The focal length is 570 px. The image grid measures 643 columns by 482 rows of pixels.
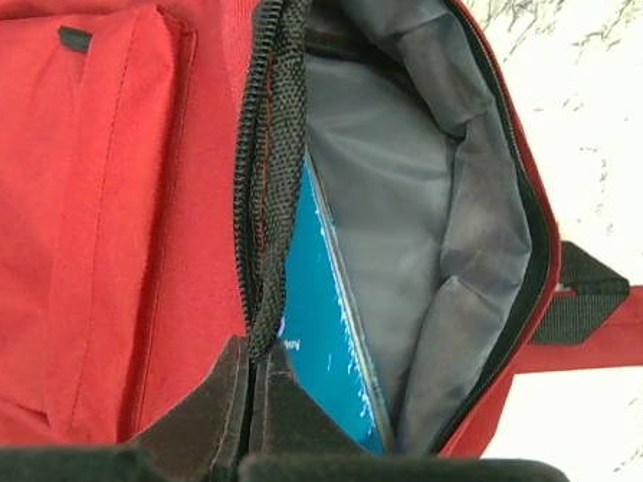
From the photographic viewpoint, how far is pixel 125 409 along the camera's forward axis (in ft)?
0.88

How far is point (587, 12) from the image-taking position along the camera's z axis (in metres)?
0.32

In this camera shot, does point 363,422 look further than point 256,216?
Yes

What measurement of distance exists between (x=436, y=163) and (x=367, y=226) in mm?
49

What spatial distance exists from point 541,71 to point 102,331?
274 mm

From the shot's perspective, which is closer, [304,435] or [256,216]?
[304,435]

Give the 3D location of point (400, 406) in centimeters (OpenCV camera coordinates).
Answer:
(3.9, 8.2, 27.8)

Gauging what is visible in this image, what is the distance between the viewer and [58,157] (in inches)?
12.70

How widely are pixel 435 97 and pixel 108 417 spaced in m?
0.23

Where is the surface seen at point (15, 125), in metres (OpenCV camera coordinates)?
(-0.187, -0.070, 0.335)

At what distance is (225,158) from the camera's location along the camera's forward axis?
257 millimetres

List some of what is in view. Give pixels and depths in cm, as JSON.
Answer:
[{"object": "blue book", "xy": [330, 344], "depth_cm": 28.8}]

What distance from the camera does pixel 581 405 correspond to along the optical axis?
1.037 feet

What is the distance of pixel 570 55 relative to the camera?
0.32 m

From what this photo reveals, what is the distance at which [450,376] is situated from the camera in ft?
0.82

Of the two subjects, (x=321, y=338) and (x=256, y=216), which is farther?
(x=321, y=338)

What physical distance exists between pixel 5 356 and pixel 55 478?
35.1 cm

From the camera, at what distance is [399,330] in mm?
294
